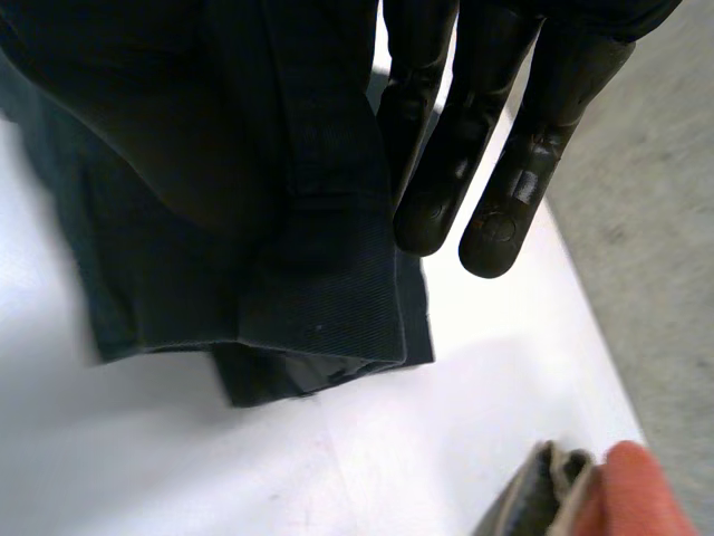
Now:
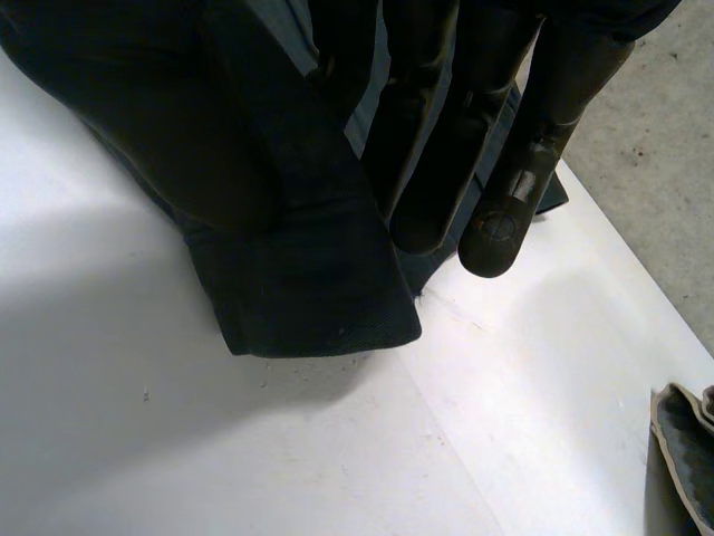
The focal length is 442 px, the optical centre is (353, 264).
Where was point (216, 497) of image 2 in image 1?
[182, 451]
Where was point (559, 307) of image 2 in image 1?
[475, 365]
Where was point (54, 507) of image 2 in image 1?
[107, 440]
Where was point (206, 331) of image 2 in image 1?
[196, 359]
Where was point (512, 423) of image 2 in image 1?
[390, 445]
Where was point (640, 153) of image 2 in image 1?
[620, 234]
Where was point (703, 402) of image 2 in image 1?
[564, 460]
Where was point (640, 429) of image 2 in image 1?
[510, 469]
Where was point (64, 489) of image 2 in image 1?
[112, 432]
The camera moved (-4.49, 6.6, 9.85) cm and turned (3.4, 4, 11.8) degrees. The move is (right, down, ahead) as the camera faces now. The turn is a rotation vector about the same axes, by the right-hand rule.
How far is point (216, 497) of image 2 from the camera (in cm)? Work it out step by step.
Match in image 1: (182, 451)
Lens distortion: small
Without the rotation = (182, 451) rotated by (-3.4, -4, -11.8) degrees = (188, 525)
Shift in x = 188 - 216 = -28 px
Pixels from centre = 188 - 353 = -165 px
Depth = (focal length × move right - pixels from centre × move ahead) / shift = (442 × (-4.49) - (-165) × 9.85) / (-28) = (-1984.58 - (-1625.25)) / (-28) = -359.33 / (-28) = 12.8 cm
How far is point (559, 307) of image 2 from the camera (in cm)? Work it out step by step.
Match in image 1: (475, 365)
Lens distortion: small
Without the rotation = (475, 365) rotated by (-3.4, -4, -11.8) degrees = (465, 367)
Shift in x = 465 - 559 = -94 px
Pixels from centre = 465 - 353 = 112 px
Depth = (focal length × move right - pixels from centre × move ahead) / shift = (442 × (-4.49) - 112 × 9.85) / (-94) = (-1984.58 - 1103.2) / (-94) = -3087.78 / (-94) = 32.8 cm
